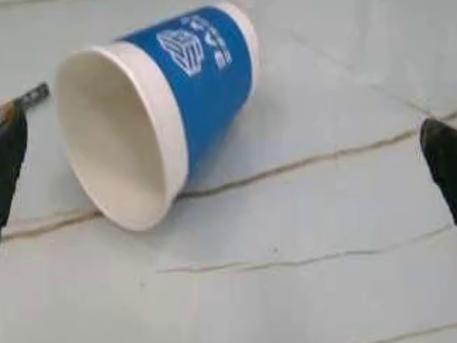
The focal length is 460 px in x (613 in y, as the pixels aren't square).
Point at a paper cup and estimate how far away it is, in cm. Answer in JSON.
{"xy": [148, 100], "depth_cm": 22.0}
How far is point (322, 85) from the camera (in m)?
0.332
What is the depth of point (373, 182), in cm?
26.2
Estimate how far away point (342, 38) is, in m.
0.370
